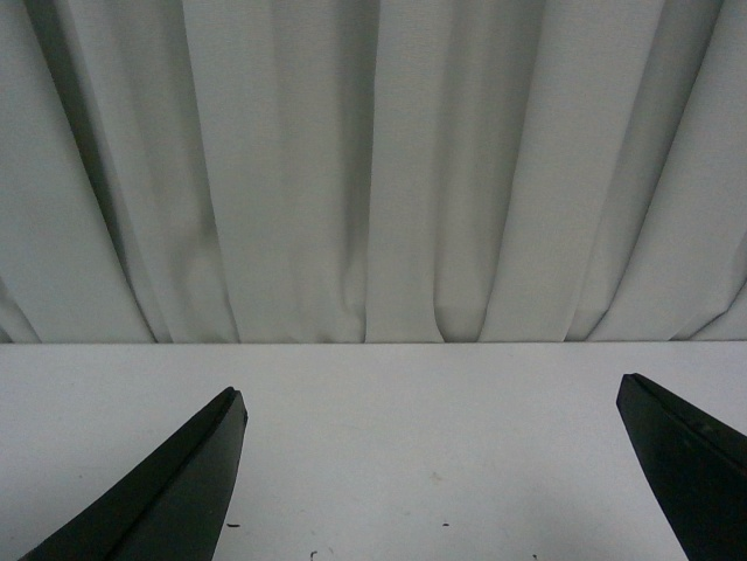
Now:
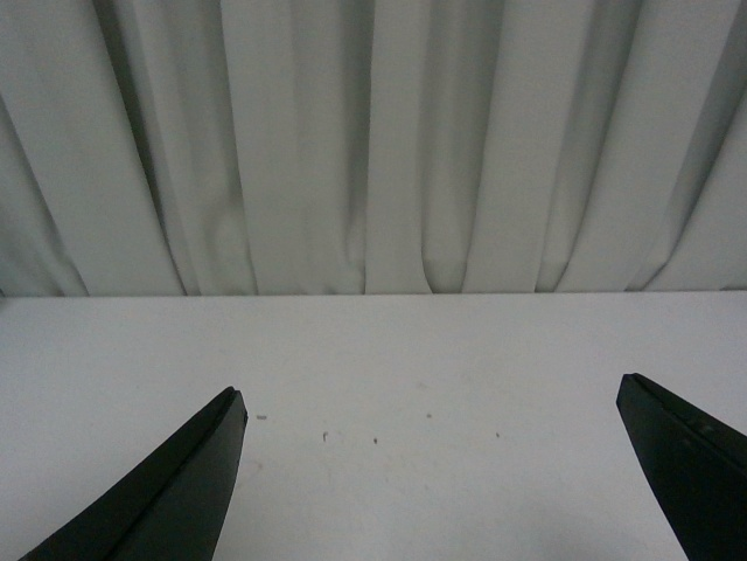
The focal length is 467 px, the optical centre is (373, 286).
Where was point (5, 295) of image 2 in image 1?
out of view
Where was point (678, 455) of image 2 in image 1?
on the gripper
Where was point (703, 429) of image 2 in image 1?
on the gripper
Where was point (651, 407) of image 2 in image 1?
on the gripper
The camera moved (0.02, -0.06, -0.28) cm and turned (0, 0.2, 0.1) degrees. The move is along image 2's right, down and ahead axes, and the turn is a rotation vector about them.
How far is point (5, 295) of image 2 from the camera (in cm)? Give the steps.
In image 1: out of view, so can't triangulate
Depth ≈ 60.2 cm
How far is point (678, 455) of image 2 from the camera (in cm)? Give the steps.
In image 1: it moves with the camera, so can't triangulate
Depth ≈ 8.0 cm
